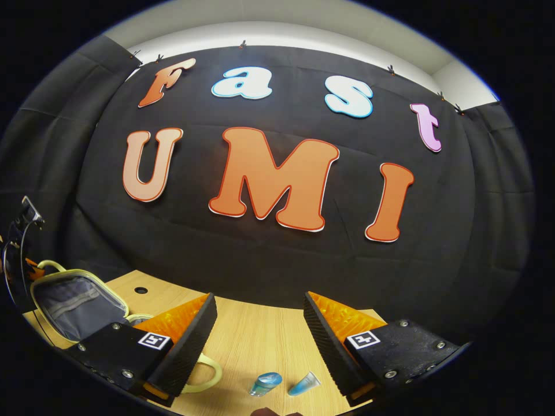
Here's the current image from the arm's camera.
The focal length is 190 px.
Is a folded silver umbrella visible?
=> No.
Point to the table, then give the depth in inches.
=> 256,341, 16.4 inches
